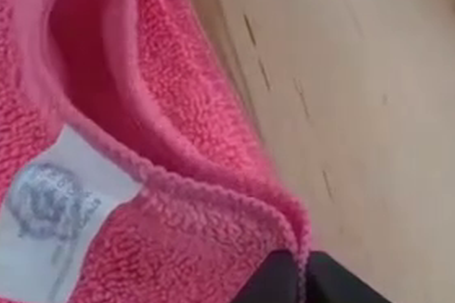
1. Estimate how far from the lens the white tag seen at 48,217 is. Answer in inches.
About 4.6 in.
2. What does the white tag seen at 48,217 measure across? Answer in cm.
About 2.1 cm.
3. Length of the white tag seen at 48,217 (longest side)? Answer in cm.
About 3.9 cm.
